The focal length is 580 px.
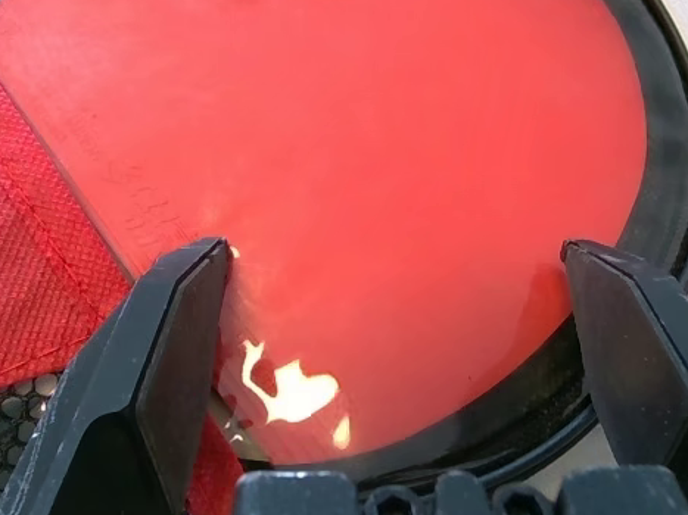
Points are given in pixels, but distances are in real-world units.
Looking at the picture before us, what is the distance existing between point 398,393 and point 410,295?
0.068 ft

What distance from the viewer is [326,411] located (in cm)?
11.5

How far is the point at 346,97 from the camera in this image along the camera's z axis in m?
0.133

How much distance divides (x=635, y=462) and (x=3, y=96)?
0.442ft

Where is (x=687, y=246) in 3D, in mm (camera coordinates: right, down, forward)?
(80, -3, 133)

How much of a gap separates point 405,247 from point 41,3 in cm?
9.9

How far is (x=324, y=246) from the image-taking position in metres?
0.122

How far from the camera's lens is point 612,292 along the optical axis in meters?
0.098

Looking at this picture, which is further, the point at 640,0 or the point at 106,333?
the point at 640,0

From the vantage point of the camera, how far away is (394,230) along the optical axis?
0.417 feet

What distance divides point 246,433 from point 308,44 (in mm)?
88

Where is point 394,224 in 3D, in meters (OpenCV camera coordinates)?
(0.011, -0.007, 0.128)

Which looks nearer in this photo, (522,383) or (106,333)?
(106,333)

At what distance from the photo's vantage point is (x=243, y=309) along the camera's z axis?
0.386 ft

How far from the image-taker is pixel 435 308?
0.126m

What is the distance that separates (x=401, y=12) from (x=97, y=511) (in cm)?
12.7

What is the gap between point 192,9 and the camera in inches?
5.27

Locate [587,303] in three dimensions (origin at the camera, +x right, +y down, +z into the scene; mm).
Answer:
(46, 9, 109)

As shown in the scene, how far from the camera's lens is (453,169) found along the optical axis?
5.25 inches

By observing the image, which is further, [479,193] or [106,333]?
[479,193]

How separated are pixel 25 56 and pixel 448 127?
0.317 ft
